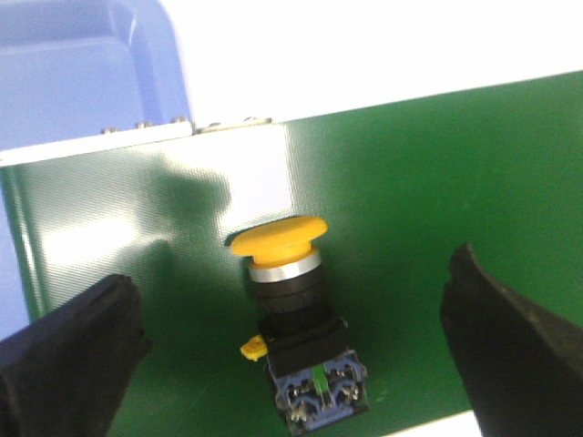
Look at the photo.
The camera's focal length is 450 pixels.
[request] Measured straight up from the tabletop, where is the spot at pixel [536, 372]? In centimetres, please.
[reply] 13.0cm
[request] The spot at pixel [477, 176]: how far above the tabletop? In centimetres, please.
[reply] 0.0cm
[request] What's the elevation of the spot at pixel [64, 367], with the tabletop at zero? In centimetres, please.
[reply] 11.2cm
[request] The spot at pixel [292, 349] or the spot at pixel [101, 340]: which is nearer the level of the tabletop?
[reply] The spot at pixel [292, 349]
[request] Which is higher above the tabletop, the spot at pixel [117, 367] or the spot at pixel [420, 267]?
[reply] The spot at pixel [117, 367]
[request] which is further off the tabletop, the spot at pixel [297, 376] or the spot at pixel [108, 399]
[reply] The spot at pixel [108, 399]
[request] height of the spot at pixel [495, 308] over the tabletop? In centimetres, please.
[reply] 11.8cm
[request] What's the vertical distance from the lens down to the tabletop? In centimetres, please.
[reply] 19.4cm
